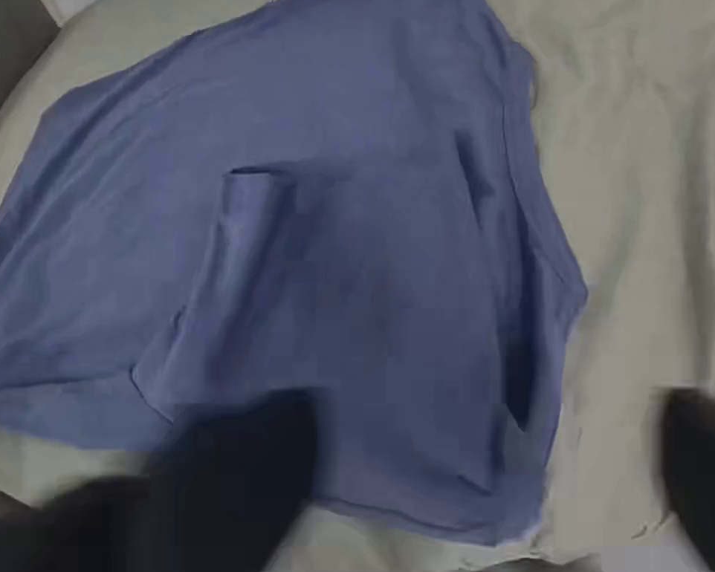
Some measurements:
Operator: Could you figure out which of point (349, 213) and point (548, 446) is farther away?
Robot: point (349, 213)
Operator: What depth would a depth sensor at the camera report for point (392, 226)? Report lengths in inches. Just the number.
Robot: 9
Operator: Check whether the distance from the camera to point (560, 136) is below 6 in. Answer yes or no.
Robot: No
